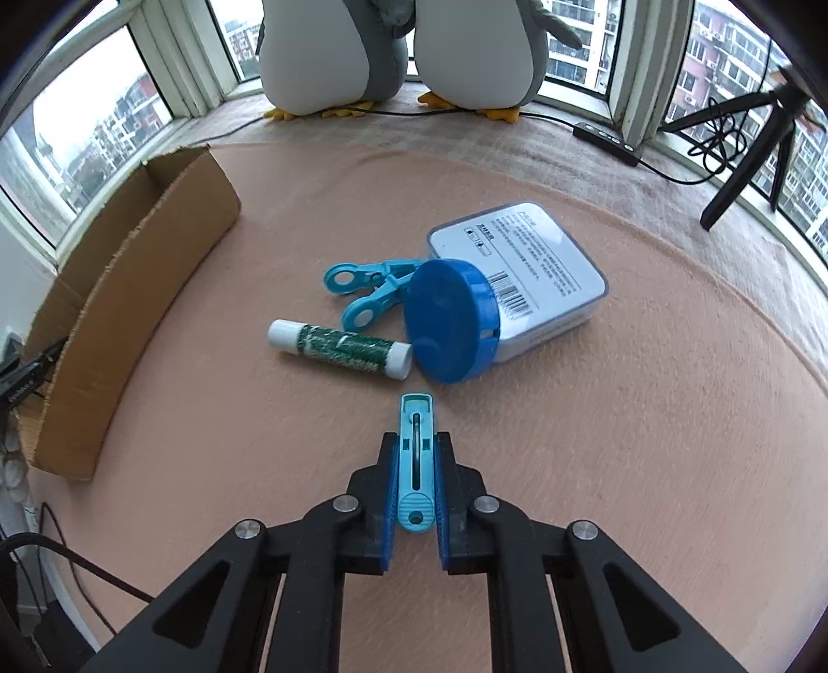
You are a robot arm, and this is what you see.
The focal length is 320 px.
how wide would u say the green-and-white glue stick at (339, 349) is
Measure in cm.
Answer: about 1.6 centimeters
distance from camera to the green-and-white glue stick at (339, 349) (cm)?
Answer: about 13.6 centimeters
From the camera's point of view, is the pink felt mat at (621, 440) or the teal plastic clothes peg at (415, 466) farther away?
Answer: the pink felt mat
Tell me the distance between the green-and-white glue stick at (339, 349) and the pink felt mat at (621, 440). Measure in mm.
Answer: about 136 millimeters
